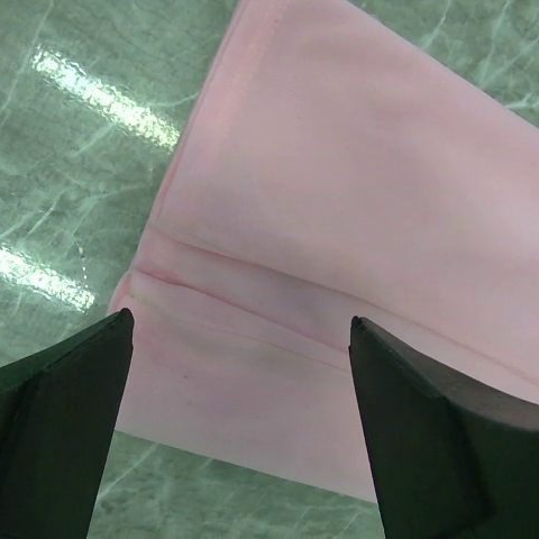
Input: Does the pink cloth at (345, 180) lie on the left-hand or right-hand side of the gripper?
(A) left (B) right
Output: (B)
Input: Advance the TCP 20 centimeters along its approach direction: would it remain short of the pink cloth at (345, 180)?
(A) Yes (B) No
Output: (B)
